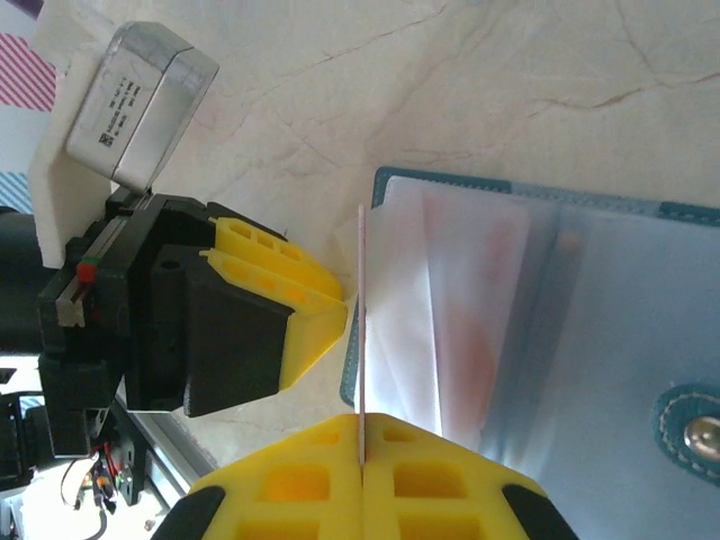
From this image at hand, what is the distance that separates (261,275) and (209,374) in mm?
39

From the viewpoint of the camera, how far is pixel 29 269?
0.474ft

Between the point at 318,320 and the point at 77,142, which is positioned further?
the point at 318,320

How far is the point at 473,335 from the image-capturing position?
14.4 cm

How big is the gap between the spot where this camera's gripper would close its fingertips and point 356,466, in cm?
2.5

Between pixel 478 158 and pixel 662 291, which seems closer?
pixel 662 291

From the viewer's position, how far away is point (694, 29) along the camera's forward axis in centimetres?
11.0

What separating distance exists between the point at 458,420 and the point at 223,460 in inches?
8.00

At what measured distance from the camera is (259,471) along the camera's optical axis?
6.8 cm

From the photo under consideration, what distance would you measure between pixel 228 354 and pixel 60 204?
0.07 meters

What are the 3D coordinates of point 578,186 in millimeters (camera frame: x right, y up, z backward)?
(66, 25, -130)

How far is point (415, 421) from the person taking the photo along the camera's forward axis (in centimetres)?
15.7

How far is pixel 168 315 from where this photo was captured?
5.79 inches

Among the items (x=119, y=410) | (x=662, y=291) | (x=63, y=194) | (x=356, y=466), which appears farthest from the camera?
(x=119, y=410)

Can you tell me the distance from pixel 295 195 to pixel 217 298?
0.319 feet

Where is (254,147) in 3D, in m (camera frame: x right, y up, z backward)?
(-0.056, 0.070, -0.249)

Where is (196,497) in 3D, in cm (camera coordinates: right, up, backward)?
(-2.2, -3.2, -6.1)

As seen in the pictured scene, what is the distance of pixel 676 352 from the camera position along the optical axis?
11.5 centimetres

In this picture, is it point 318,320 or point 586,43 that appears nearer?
point 586,43

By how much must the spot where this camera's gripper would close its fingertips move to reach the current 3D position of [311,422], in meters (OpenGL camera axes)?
(-0.024, -0.042, -0.132)

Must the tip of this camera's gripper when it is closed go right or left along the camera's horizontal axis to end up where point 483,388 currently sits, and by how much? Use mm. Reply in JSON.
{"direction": "right", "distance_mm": 40}

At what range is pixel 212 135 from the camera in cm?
28.2

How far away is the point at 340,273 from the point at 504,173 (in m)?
0.09

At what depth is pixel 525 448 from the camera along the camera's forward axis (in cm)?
14.5

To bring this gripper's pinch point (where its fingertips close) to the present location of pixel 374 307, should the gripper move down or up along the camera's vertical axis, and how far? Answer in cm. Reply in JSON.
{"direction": "up", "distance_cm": 2.1}

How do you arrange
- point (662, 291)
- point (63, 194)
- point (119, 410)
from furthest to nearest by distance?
point (119, 410)
point (63, 194)
point (662, 291)

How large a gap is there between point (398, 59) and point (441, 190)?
0.06 meters
